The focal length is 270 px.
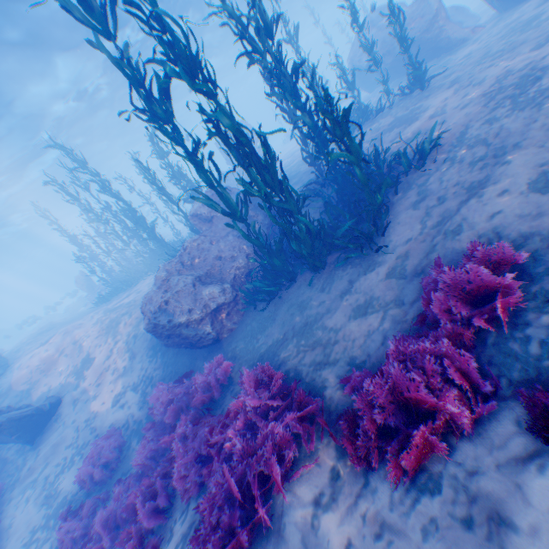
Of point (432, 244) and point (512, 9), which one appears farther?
point (512, 9)

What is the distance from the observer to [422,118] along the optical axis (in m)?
7.78

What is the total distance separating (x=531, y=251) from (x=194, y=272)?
8.07 meters

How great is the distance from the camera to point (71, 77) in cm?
1889

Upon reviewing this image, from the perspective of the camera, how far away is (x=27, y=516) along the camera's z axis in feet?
25.8

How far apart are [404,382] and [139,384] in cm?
908

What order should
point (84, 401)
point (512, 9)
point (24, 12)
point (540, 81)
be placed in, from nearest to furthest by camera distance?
1. point (540, 81)
2. point (84, 401)
3. point (512, 9)
4. point (24, 12)

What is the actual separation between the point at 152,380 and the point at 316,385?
6.83 metres

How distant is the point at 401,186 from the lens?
21.2 feet

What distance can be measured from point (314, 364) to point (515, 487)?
3063 millimetres

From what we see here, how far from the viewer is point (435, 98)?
8242mm

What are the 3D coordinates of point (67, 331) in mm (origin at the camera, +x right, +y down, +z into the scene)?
(-10218, 2814, 13539)

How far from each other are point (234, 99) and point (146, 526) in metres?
74.1

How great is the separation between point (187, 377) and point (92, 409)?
433 cm

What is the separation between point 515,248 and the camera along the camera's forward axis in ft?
11.1

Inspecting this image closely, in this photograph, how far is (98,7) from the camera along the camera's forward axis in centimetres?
489

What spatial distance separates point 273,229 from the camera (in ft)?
31.7

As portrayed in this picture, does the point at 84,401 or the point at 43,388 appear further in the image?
the point at 43,388

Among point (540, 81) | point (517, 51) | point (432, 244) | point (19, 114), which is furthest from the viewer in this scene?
point (19, 114)

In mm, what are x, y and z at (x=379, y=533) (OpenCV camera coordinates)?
(946, 2336, 2471)

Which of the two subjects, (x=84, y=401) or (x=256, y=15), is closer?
(x=256, y=15)

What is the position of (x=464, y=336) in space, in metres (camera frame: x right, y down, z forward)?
(2.06, 0.68, 2.98)

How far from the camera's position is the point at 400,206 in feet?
19.8
